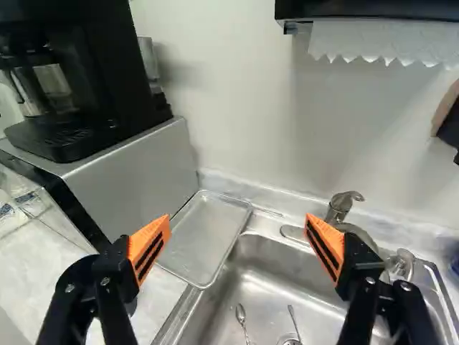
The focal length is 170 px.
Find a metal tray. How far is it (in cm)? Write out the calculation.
Position in the image: (208, 226)
Edges: (178, 276), (223, 195)
Size in pixels = sqrt((223 - 178)**2 + (276 - 195)**2) = 93 px
Physical size ~ 31.8 cm
Depth = focal length * physical size / size in pixels = 170 * 31.8 / 93 = 58.1 cm
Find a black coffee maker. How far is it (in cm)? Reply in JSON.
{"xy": [72, 67], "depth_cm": 31.5}
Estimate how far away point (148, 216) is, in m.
0.48
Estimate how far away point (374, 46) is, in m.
0.20
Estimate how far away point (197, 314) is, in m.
0.42
